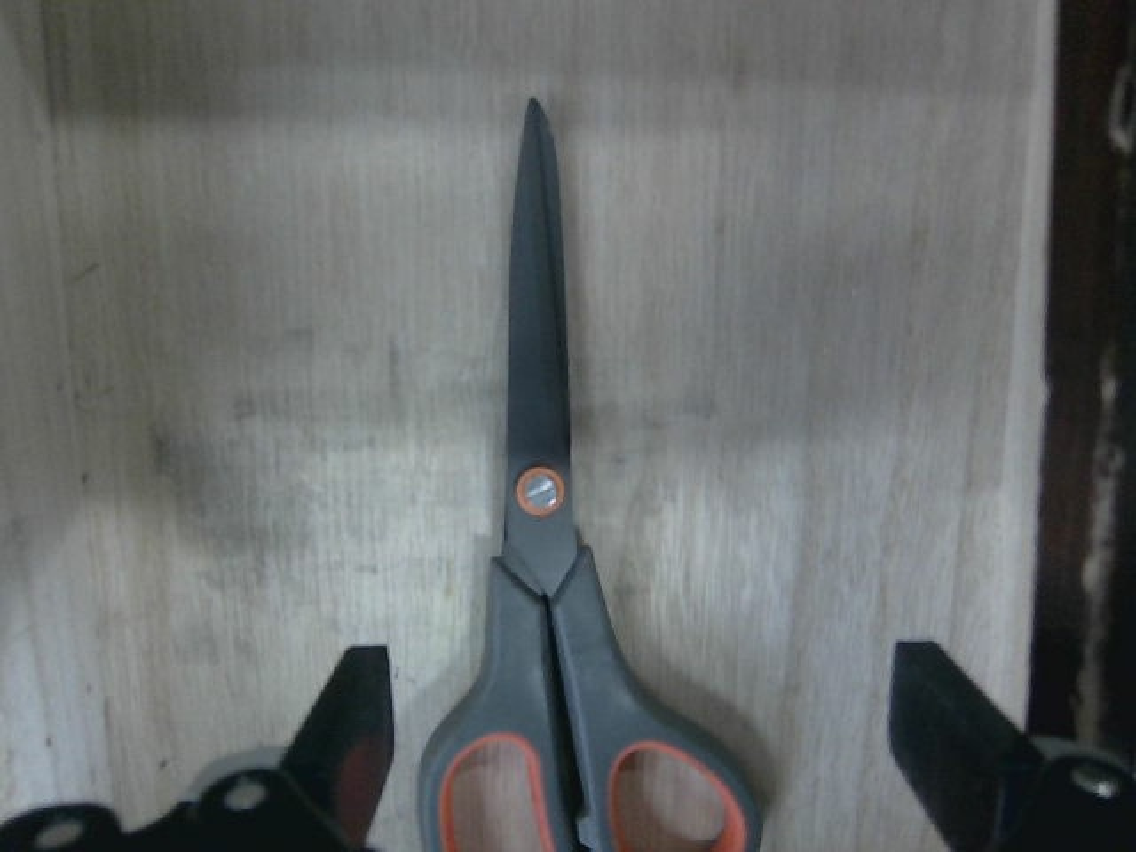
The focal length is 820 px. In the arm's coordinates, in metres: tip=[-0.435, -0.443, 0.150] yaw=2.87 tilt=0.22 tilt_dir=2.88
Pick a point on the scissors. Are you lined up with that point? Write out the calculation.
Scissors: at (558, 693)
Going straight down, the gripper lands at: (603, 673)
Offset right in the image ≈ -0.010 m
Offset up in the image ≈ -0.006 m
Image right, in the arm's axes = (cos(yaw), sin(yaw)) = (cos(2.87), sin(2.87)) = (-0.963, 0.268)
Image up, in the arm's axes = (-sin(yaw), cos(yaw)) = (-0.268, -0.963)
Move = offset right × image right + offset up × image up = -0.010 × (-0.963, 0.268) + (-0.006) × (-0.268, -0.963) = (0.011, 0.003) m
Target = tip + move = (-0.435, -0.443) + (0.011, 0.003) = (-0.424, -0.440) m
Length of the move = √(0.011² + 0.003²) = 0.011 m
Lined up (within 0.02 m)? 0.011 < 0.02, so yes
